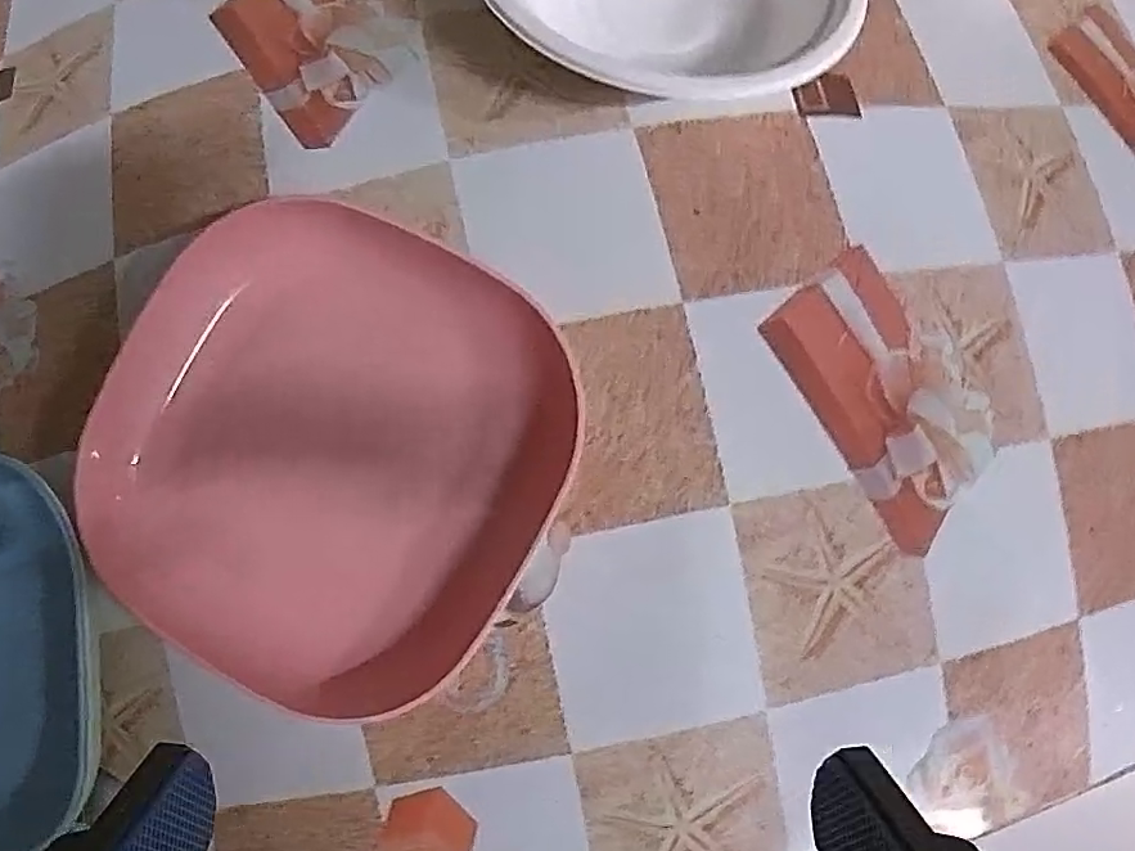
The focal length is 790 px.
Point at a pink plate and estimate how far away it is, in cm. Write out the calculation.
Pixel: (334, 427)
Endpoints: (207, 665), (441, 244)
Size in the image = √((441 − 207)² + (665 − 244)²) = 482 px
Actual size ≈ 14.1 cm
Depth = focal length × actual size ÷ size in the image = 790 × 14.1 ÷ 482 = 23.1 cm
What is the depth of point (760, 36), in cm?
22.8
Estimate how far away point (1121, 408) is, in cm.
22.6
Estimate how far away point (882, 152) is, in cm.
23.4
